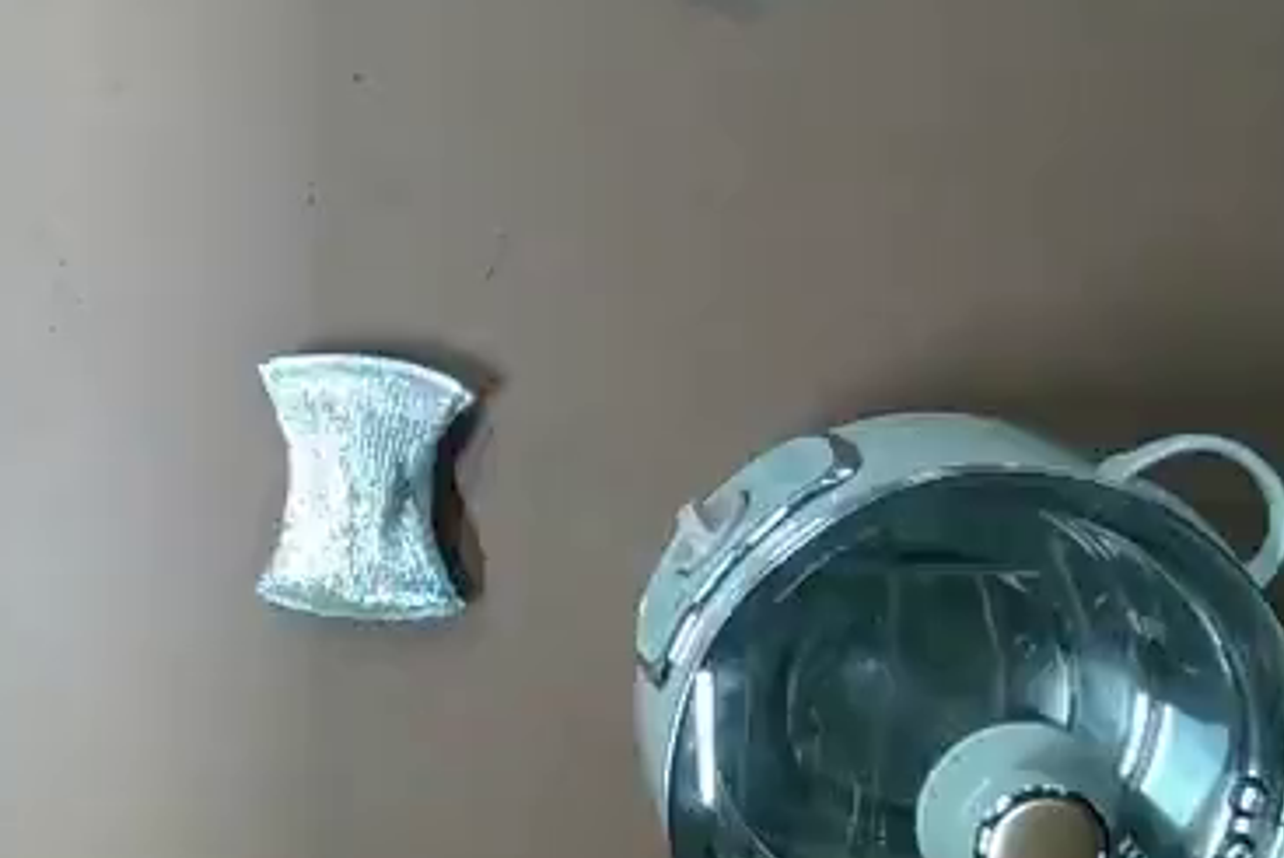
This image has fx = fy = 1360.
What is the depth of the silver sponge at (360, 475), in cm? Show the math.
Physical size ≈ 11.9 cm
Edges: (351, 619), (368, 357)
Size in the image = sqrt((368 - 351)^2 + (619 - 357)^2) = 263 px
Distance from the camera = focal length * physical size / size in the image = 1360 * 11.9 / 263 = 61.5 cm
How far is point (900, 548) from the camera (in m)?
0.578
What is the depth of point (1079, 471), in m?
0.494
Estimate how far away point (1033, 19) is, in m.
0.584
